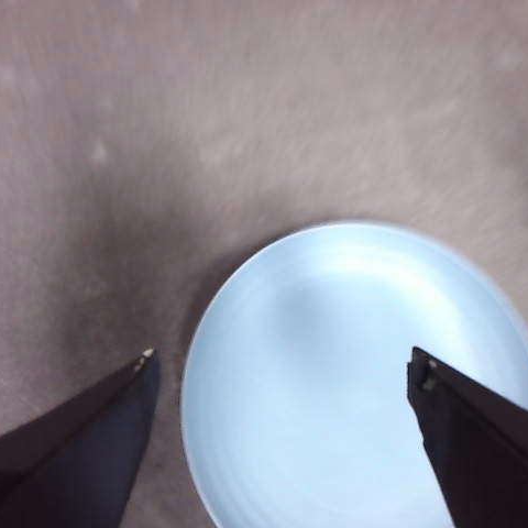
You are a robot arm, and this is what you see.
Question: Please estimate how far the plate seen at <301, 435> lies ahead of the gripper tips along its pointing axis.
a) 5.7 cm
b) 11.1 cm
c) 43.0 cm
d) 21.9 cm
Answer: b) 11.1 cm

Question: How far left or right of the fingertips is the plate seen at <301, 435>, in centimeters?
Answer: 1.0 cm to the right.

Question: Based on the wrist camera, what up or down move of the end effector aligns it with the plate seen at <301, 435>?
a) 11.3 cm down
b) 11.3 cm up
Answer: a) 11.3 cm down

